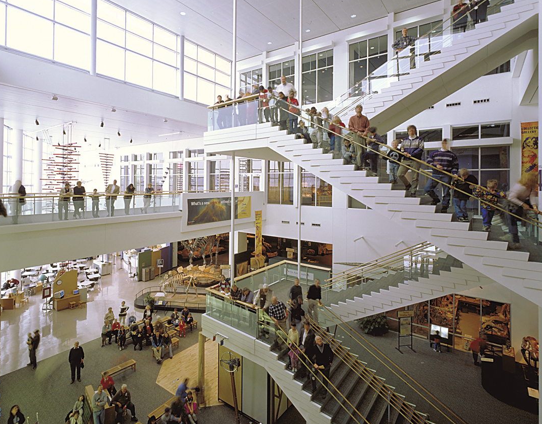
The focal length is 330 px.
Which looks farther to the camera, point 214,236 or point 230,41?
point 214,236

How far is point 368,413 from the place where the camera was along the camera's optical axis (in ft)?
24.1

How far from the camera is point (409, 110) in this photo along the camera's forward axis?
11269 millimetres

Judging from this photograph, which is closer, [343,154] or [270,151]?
[343,154]

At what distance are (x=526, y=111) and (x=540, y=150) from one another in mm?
7554

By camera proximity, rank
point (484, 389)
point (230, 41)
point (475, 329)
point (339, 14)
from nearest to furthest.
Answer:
point (484, 389) → point (475, 329) → point (339, 14) → point (230, 41)

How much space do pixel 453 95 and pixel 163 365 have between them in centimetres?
1546

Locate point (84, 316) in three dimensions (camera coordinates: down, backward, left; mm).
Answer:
(5037, -15427, 9003)

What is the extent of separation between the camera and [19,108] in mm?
13614

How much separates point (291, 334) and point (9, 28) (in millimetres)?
13778

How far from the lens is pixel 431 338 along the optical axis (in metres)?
13.9

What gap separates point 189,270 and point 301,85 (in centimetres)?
1252

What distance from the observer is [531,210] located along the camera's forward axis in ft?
19.7

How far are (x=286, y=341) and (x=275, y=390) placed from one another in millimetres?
2456

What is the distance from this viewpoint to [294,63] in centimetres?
1977

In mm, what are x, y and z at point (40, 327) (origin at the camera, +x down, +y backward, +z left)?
(5112, -14034, 10199)

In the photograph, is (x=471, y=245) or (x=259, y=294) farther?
(x=259, y=294)

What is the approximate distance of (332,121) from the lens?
894 centimetres

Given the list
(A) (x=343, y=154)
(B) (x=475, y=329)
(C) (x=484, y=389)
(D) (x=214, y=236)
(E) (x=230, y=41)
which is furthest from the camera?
(D) (x=214, y=236)

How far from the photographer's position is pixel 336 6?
1532 cm

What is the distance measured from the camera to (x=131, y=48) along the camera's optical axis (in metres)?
15.3

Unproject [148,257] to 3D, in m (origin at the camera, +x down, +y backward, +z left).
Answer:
(3.02, -21.58, 8.21)

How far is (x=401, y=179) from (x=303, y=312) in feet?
12.4
